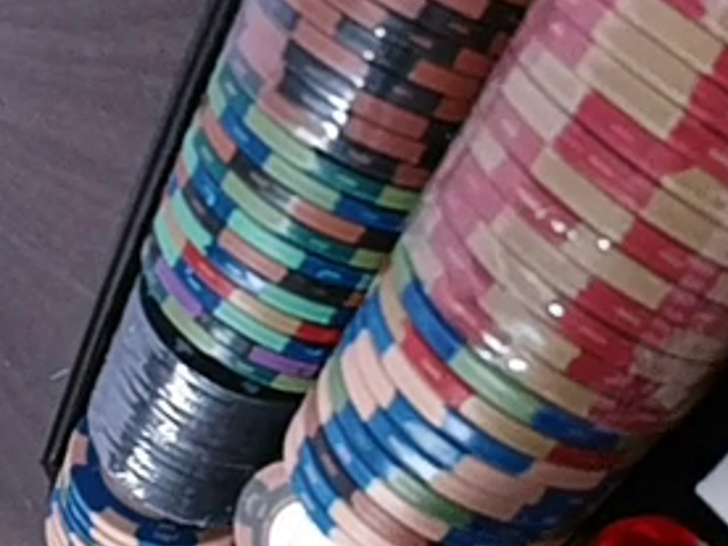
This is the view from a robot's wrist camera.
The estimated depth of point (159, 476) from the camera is 15 cm.
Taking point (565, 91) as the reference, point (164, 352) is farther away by 6 cm.
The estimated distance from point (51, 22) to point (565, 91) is 22 cm.
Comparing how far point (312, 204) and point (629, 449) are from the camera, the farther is point (312, 204).
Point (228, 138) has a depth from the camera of 12 cm.
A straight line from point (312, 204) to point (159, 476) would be 6 cm long.
